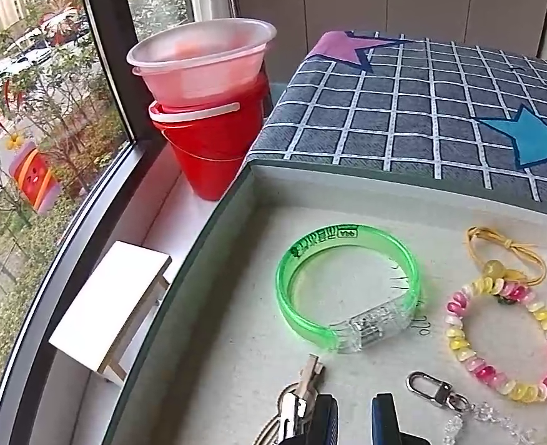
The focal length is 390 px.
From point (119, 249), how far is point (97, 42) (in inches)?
24.42

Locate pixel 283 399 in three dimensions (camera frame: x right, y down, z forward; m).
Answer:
(0.003, 0.080, 0.163)

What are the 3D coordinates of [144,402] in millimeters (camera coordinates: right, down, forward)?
(-64, 78, 158)

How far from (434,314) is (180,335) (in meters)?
0.133

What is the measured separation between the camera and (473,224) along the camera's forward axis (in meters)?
0.219

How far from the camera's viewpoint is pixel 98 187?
1.047 m

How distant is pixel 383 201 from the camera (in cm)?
23.5

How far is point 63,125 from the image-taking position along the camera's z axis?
0.877 m

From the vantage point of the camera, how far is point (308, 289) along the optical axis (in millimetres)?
209

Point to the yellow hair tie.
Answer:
(506, 255)

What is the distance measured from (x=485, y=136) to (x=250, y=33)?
0.920m

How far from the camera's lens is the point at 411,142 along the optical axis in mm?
307

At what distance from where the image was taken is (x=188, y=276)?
7.76 inches

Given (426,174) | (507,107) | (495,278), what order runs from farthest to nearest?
(507,107) > (426,174) > (495,278)

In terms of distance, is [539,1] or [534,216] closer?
[534,216]

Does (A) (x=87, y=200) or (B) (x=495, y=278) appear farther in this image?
(A) (x=87, y=200)

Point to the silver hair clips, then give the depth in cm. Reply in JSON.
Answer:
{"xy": [293, 409], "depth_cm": 15.7}

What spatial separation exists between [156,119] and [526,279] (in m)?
0.996

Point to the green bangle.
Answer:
[349, 287]

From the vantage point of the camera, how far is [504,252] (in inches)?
8.13
